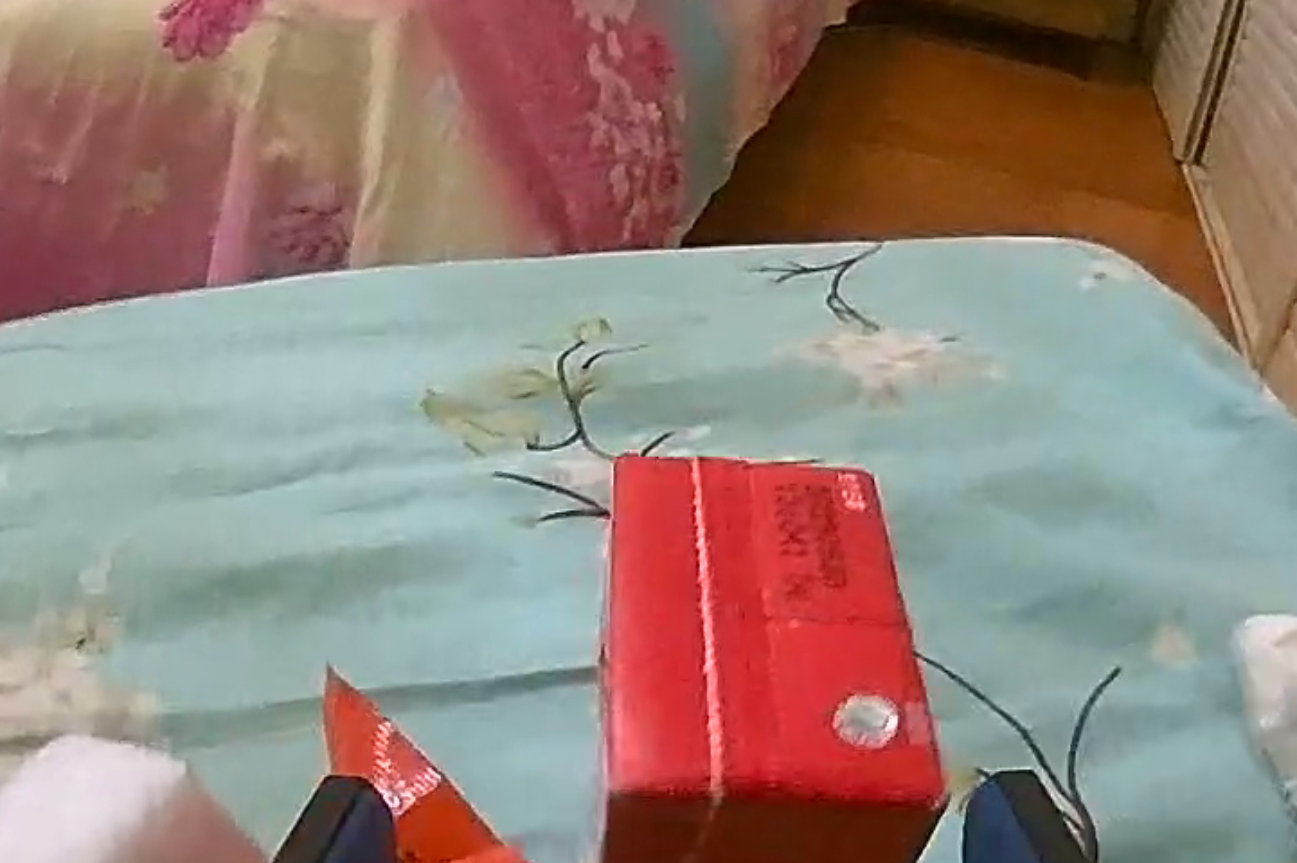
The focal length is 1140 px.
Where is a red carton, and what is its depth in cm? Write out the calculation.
Position in the image: (760, 772)
Edge pixels: (601, 783), (946, 798)
Apparent size = sqrt((946 - 601)**2 + (798 - 783)**2) = 345 px
Physical size ~ 3.1 cm
Depth = focal length * physical size / apparent size = 1140 * 3.1 / 345 = 10.2 cm
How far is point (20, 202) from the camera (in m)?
0.56
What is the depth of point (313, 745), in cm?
19.8
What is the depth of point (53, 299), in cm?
57.8
